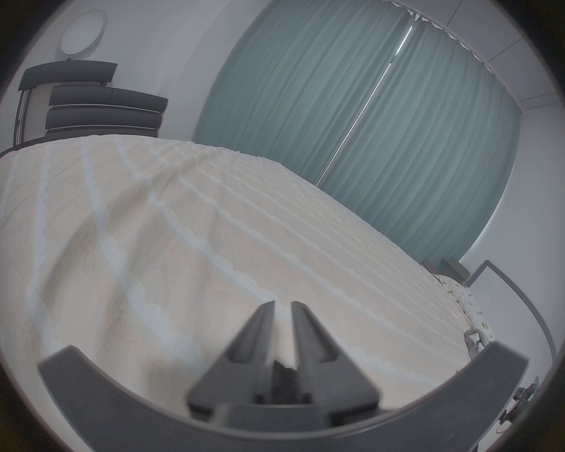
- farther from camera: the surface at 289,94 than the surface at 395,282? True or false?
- True.
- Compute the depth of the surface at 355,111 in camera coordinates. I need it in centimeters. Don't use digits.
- One hundred four centimetres.
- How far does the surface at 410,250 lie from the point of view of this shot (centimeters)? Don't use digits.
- One hundred twenty centimetres.
